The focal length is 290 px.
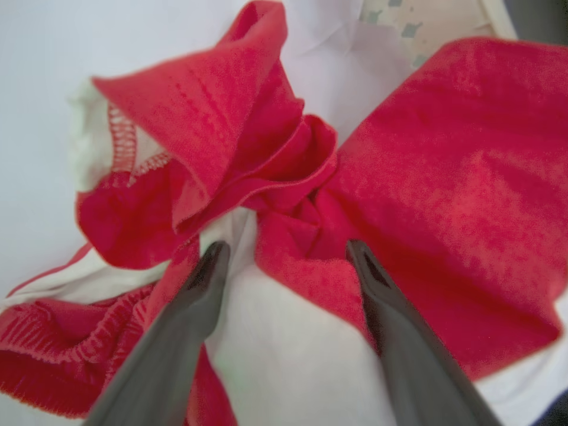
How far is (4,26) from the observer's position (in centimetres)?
12.7

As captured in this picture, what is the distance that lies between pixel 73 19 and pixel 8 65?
0.121 feet

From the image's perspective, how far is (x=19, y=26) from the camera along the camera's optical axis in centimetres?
12.9

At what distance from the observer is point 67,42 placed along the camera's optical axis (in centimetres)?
13.5

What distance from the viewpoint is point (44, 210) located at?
0.465 ft

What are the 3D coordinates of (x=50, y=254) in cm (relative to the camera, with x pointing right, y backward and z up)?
(-12.0, -14.4, -2.1)

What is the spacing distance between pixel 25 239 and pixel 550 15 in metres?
0.394

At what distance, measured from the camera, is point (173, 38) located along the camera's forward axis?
145 mm

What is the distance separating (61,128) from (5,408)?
5.95 inches

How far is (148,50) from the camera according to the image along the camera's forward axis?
0.143 m

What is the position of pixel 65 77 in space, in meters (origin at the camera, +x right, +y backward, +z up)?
(-0.104, -0.136, 0.065)

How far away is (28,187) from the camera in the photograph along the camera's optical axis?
0.454 ft

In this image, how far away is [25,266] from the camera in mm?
142

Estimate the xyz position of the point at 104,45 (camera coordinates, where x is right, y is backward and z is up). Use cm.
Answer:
(-8.6, -13.8, 8.1)

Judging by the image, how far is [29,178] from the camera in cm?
13.8
